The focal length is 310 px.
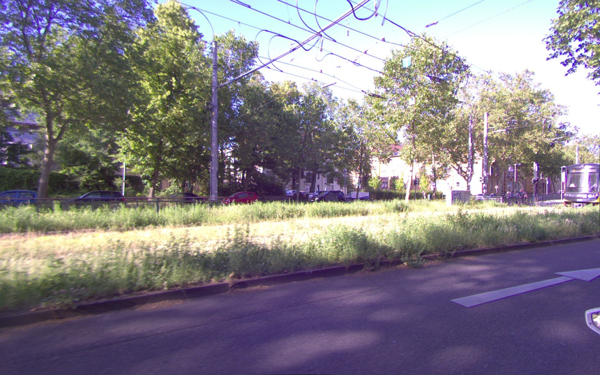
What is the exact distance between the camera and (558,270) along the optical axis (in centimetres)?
569

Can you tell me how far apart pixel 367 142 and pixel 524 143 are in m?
35.2

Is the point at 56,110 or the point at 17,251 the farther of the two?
the point at 56,110

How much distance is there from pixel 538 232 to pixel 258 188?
37.1 meters

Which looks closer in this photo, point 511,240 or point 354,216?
point 511,240

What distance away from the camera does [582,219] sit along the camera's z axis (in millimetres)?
10432

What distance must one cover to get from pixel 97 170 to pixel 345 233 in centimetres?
3728

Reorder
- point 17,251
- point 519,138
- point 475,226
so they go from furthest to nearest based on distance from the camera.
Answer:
point 519,138
point 475,226
point 17,251

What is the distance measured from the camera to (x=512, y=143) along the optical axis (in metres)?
50.4

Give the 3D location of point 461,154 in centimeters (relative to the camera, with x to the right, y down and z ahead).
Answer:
(2389, -504, 4634)

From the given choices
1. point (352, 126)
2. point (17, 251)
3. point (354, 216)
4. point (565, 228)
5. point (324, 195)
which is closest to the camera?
point (17, 251)

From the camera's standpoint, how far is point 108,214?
10514 millimetres

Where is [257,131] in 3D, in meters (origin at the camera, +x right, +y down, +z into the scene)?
(-3.47, -4.38, 24.00)

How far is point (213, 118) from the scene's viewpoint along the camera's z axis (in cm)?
2300

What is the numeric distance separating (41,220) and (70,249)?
3784mm

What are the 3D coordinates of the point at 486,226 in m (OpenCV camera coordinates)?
(4.72, 0.91, 7.90)

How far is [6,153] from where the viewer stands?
34074 mm

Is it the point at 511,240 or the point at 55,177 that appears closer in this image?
the point at 511,240

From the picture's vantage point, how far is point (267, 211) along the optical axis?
13040 mm

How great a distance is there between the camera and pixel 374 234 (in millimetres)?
6310

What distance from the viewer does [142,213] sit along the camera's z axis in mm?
10448

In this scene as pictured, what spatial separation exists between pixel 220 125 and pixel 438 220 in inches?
826

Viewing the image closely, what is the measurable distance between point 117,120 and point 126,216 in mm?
10908
